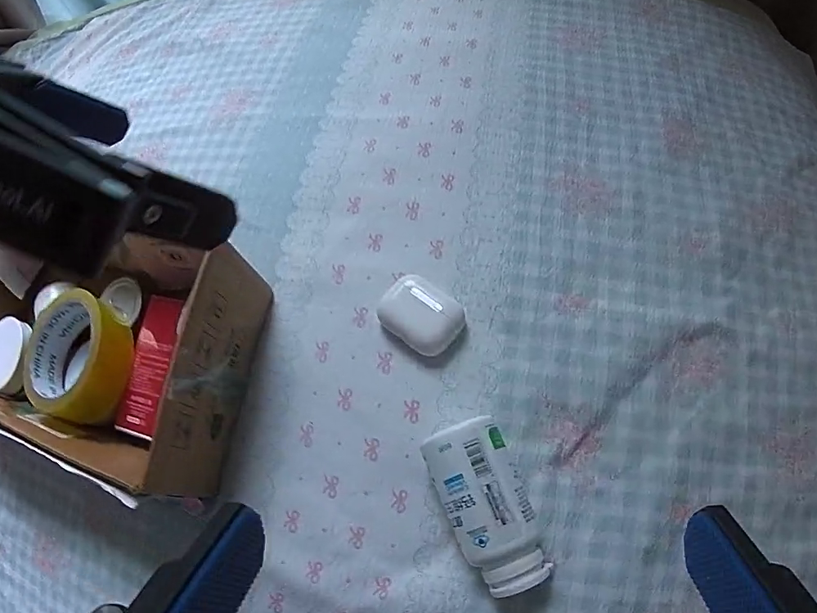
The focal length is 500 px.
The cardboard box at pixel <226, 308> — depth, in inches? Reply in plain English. The distance from the camera to the cardboard box at pixel <226, 308> is 11.9 inches.
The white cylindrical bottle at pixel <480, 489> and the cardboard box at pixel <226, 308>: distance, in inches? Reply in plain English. Taking depth into account, the white cylindrical bottle at pixel <480, 489> and the cardboard box at pixel <226, 308> are 7.9 inches apart.
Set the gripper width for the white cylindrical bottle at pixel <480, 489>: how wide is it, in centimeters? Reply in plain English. Measured across, the white cylindrical bottle at pixel <480, 489> comes to 4.7 centimeters.
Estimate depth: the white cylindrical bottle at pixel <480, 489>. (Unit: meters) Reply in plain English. From where the picture was taken, the white cylindrical bottle at pixel <480, 489> is about 0.282 meters away.
